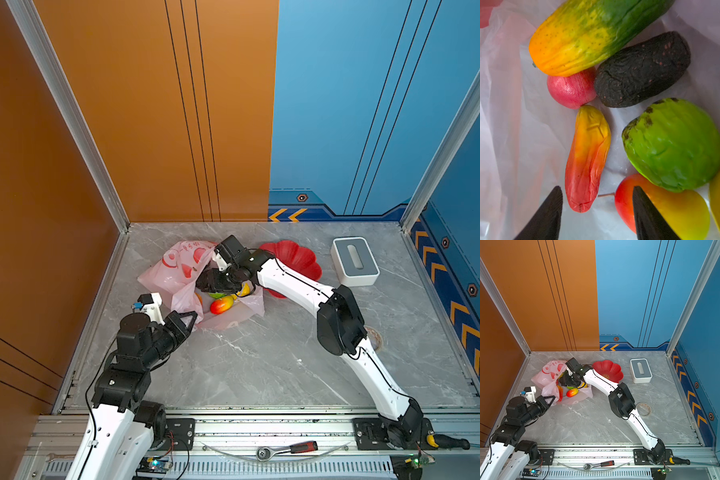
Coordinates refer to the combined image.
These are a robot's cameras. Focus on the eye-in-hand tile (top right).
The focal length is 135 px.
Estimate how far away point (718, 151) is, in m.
0.089
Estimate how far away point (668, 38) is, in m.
0.107
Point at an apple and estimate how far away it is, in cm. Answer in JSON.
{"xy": [572, 89], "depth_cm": 14.8}
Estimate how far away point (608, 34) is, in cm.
10.0
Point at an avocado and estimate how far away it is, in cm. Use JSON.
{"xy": [642, 70], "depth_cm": 11.2}
